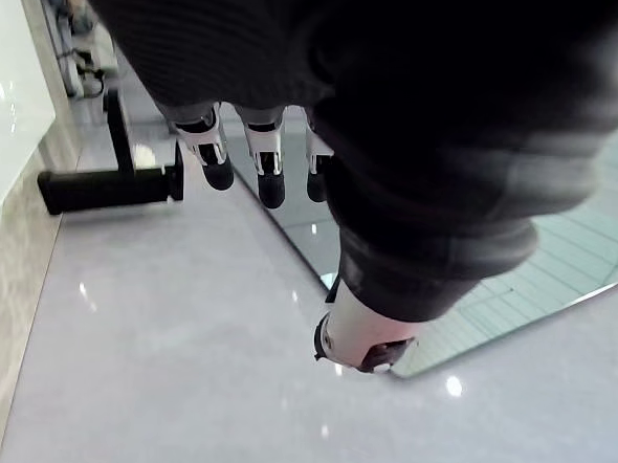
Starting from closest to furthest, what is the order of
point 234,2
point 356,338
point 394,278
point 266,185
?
point 234,2, point 394,278, point 356,338, point 266,185

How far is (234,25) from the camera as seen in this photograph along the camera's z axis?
65 mm

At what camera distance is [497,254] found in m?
0.07

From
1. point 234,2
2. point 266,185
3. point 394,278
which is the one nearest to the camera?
point 234,2

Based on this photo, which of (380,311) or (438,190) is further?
(380,311)

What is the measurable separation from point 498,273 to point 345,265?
4.0 centimetres

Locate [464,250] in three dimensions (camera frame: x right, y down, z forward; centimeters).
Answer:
(3.5, 0.4, 7.0)

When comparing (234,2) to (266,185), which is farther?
(266,185)

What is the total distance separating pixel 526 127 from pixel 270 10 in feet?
0.17

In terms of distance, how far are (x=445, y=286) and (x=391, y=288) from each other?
0.01 metres

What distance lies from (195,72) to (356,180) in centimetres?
4.4

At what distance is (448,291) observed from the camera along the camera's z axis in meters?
0.08

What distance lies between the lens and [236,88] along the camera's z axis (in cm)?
7.7

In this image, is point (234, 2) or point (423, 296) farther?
point (423, 296)

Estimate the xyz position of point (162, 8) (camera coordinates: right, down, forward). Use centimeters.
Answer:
(-2.8, -4.2, 6.2)

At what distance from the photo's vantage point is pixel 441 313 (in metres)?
0.10

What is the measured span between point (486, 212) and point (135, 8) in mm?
78

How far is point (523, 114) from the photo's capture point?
0.171 ft

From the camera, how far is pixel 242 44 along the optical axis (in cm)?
6.8

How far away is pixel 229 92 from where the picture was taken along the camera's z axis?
0.08m

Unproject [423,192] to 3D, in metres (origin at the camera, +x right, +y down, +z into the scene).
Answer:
(0.023, -0.008, 0.063)

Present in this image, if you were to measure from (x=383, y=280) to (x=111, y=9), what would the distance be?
0.274ft

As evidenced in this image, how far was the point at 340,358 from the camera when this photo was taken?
0.433 feet
